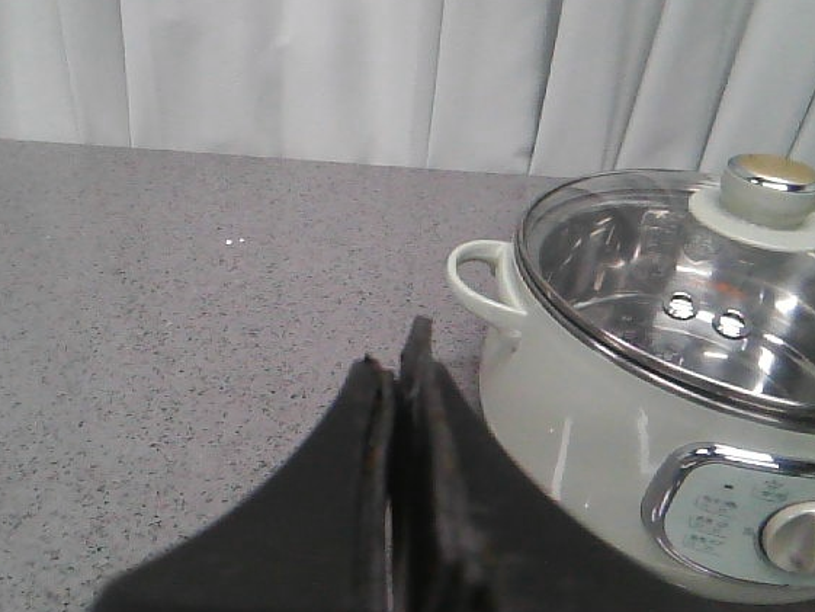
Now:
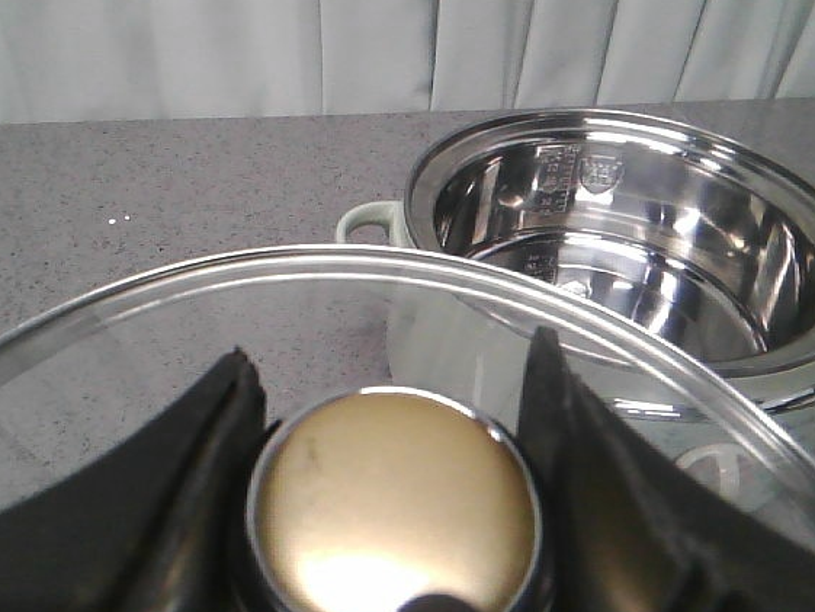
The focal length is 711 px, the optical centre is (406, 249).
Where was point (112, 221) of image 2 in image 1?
[228, 242]
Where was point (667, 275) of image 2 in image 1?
[765, 350]
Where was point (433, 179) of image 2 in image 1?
[545, 225]
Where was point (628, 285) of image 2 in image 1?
[723, 355]
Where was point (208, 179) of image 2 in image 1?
[316, 215]
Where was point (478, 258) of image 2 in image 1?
[578, 308]
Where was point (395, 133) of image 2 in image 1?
[494, 191]
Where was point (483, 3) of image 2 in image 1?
[591, 78]
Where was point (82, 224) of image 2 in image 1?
[201, 242]
